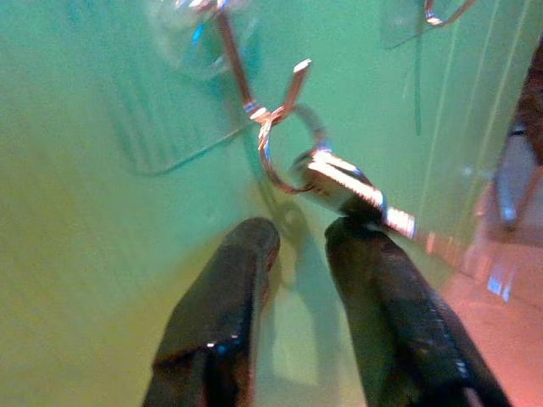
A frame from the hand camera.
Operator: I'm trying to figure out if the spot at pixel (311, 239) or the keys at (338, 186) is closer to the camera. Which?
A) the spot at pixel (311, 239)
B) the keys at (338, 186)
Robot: B) the keys at (338, 186)
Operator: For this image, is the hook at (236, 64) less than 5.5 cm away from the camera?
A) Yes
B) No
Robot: B) No
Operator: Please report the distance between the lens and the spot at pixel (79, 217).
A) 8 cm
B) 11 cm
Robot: A) 8 cm
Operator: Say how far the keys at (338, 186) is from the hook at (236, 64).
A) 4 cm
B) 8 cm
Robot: A) 4 cm
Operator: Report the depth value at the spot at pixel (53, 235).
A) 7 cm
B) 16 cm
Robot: A) 7 cm
